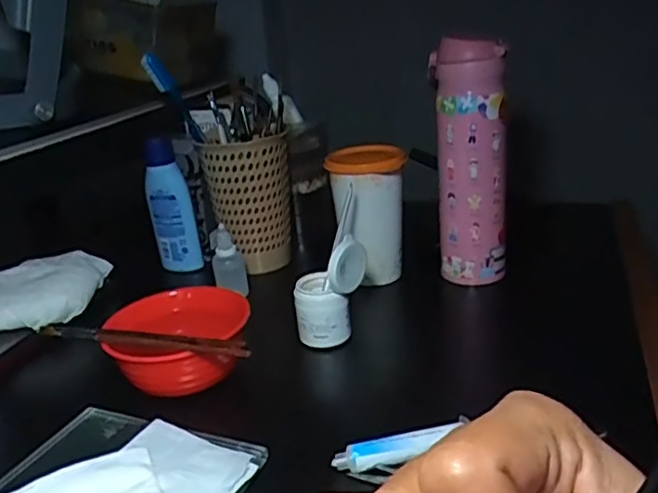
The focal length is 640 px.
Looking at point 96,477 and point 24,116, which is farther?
point 24,116

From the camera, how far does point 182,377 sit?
458 millimetres

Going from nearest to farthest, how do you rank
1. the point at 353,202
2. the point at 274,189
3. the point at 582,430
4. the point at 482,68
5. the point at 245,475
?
the point at 582,430
the point at 245,475
the point at 482,68
the point at 353,202
the point at 274,189

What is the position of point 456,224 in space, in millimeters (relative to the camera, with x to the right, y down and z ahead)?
(116, -20, 582)

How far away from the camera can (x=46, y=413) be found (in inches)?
22.48

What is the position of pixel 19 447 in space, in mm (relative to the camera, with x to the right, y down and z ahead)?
(-274, 178, 565)

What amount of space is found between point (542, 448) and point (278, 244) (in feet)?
1.713

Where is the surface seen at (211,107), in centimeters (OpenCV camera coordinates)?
(-12.7, -14.9, 68.6)

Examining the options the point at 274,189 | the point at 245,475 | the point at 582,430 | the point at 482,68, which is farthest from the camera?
the point at 274,189

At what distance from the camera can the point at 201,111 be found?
695 mm

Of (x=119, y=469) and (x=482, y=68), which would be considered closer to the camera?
(x=119, y=469)

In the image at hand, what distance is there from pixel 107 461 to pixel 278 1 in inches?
34.36

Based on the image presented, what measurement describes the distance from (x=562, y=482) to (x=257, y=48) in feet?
3.425

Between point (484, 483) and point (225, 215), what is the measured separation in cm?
52.9

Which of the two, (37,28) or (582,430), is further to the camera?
(37,28)

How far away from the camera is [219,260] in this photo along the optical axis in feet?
2.006

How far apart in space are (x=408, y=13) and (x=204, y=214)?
1.039ft

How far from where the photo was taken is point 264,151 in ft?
2.037

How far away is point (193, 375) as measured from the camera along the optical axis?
0.459m

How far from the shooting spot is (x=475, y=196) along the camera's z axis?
1.855 feet

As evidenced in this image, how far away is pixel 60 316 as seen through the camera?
1.878 ft

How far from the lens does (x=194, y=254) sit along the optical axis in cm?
68.9

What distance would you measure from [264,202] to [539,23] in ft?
1.031
